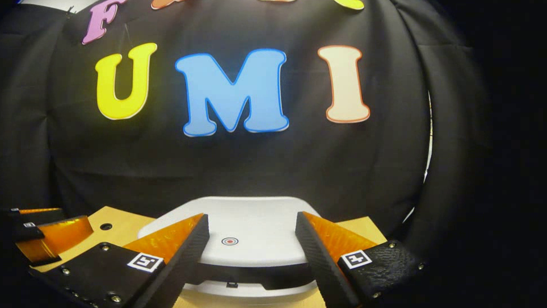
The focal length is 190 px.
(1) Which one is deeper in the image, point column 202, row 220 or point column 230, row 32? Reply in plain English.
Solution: Of the two, point column 230, row 32 and point column 202, row 220, the farther is point column 230, row 32.
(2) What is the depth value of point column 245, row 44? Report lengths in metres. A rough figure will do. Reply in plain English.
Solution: Point column 245, row 44 sits 0.46 m from the camera.
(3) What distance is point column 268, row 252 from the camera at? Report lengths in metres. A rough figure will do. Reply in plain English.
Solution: Point column 268, row 252 sits 0.13 m from the camera.
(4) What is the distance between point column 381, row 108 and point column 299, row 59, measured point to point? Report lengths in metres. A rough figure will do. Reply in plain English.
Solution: From point column 381, row 108 to point column 299, row 59 it is 0.35 m.
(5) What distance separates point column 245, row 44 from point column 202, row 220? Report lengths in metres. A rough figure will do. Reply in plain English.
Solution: The segment joining point column 245, row 44 and point column 202, row 220 has a length of 0.55 m.
